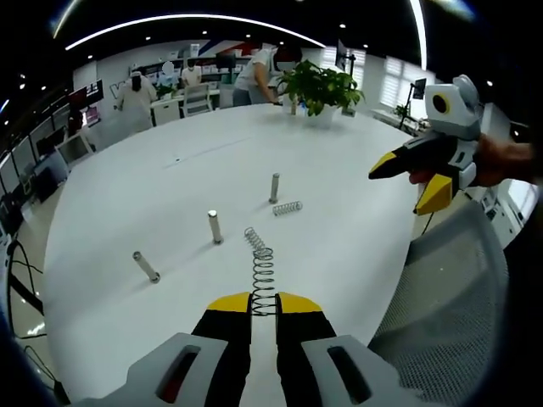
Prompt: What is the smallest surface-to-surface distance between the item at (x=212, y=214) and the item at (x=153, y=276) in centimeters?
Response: 9.6

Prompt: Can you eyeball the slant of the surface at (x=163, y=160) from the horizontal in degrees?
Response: 0

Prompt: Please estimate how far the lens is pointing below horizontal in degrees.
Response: 40

